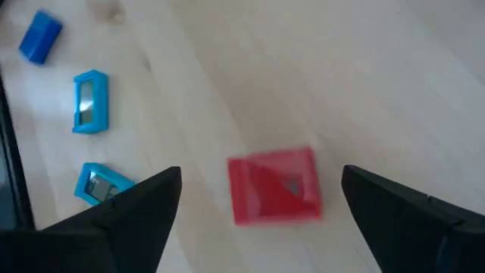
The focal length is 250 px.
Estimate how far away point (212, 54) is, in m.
0.217
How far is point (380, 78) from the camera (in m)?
0.161
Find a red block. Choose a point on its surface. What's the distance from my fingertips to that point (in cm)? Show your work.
Where the fingertips would meet: pixel (265, 177), depth ≈ 10.9 cm
Red block: pixel (274, 186), depth ≈ 15.3 cm
Forward = object depth - fingertip depth = 15.3 - 10.9 = 4.4 cm
Right of the fingertips ≈ 1.0 cm
Down from the fingertips ≈ 1.3 cm
Distance = √(forward² + right² + down²) = √(4.4² + 1.0² + 1.3²) = 4.7 cm
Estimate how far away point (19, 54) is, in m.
0.352
